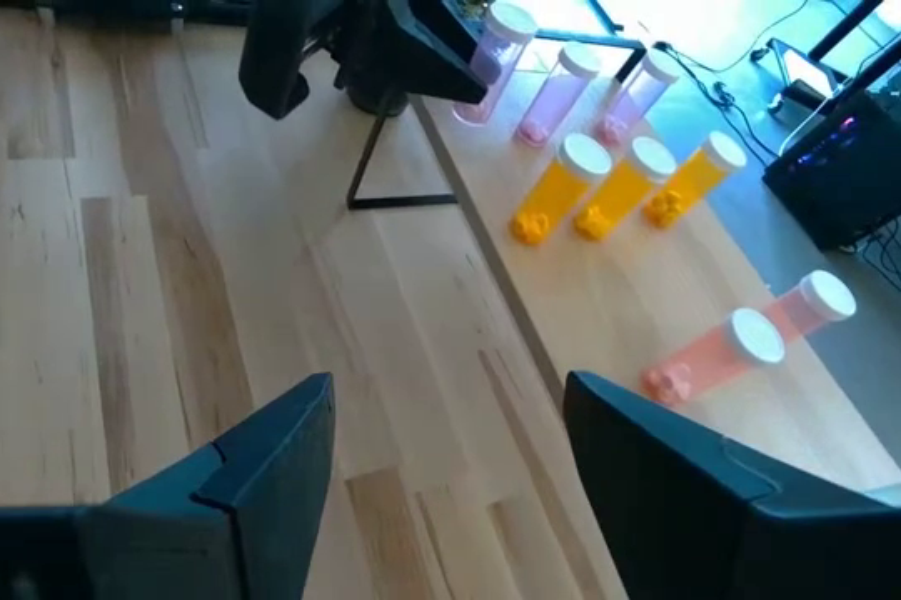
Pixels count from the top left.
Prompt: If the goal is to get the pink bottle at 739,347 nearer the photo's vertical midline, should I tap its left or right side?
[1] left
[2] right
Response: 2

Prompt: If the white round cap at 825,292 were pushed directly toward the centre of the photo, which way would it move in the image, left or right?
[1] left
[2] right
Response: 1

